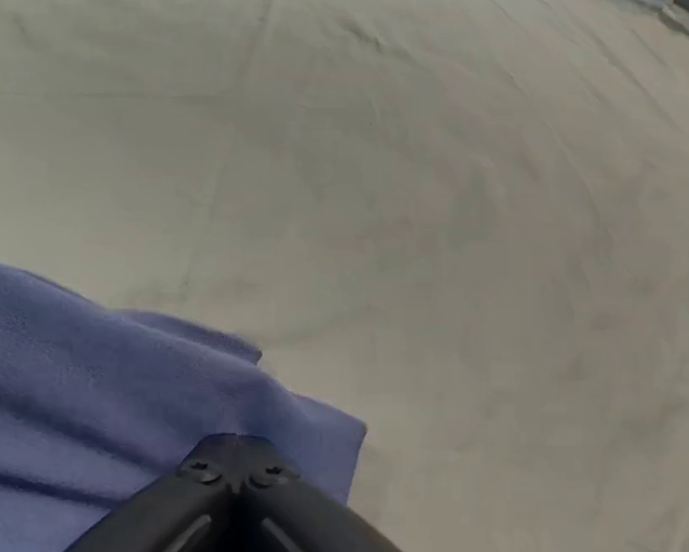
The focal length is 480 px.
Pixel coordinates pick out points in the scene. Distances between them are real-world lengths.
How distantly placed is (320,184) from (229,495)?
0.159 meters

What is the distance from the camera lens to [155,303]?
0.160m

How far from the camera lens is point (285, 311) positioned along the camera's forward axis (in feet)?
0.548

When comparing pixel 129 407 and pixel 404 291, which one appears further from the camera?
pixel 404 291

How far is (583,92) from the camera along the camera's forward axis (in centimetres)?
34.6

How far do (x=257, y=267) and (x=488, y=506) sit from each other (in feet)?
0.378

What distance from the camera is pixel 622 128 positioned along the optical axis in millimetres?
312

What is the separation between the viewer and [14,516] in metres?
0.097

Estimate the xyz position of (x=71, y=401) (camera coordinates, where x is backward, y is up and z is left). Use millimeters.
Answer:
(-111, -35, 71)

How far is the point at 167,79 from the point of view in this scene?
0.909 ft

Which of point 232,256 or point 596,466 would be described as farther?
point 232,256

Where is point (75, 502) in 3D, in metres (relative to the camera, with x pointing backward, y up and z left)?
(-0.106, -0.063, 0.068)

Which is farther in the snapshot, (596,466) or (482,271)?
(482,271)

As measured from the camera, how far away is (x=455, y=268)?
19.2cm

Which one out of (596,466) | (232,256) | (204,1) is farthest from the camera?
(204,1)

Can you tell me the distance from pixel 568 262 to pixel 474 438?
3.99 inches

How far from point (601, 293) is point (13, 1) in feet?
2.139

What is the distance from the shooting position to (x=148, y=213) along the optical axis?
191mm

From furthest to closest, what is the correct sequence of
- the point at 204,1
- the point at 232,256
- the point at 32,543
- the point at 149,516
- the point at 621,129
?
the point at 204,1, the point at 621,129, the point at 232,256, the point at 32,543, the point at 149,516

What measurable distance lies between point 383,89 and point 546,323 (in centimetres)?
18.7

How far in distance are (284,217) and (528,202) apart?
0.403 feet

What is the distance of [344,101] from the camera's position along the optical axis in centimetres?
27.8

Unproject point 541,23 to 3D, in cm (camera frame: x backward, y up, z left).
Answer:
(-47.6, 27.6, -23.9)
